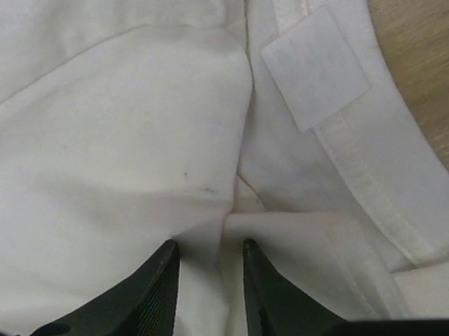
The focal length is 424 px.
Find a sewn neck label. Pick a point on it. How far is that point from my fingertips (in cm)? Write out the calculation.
Where the fingertips would meet: at (208, 250), depth ≈ 14.9 cm
Sewn neck label: at (317, 66), depth ≈ 13.9 cm
Ahead = object depth - fingertip depth = 13.9 - 14.9 = -1.0 cm
Right of the fingertips ≈ 3.6 cm
Down from the fingertips ≈ -6.2 cm
Straight-line distance = sqrt(ahead^2 + right^2 + down^2) = sqrt((-1.0)^2 + 3.6^2 + (-6.2)^2) = 7.2 cm
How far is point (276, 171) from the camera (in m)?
0.155
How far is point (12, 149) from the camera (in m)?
0.162
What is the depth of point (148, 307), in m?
0.090
